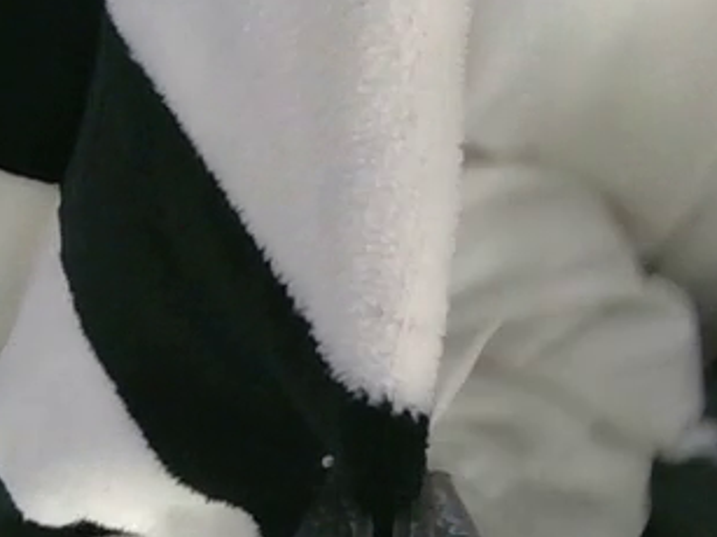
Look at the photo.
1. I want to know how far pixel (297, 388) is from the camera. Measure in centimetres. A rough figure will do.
13 cm
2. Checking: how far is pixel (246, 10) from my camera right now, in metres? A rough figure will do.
0.14 m
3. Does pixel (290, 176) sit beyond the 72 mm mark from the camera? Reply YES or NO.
YES
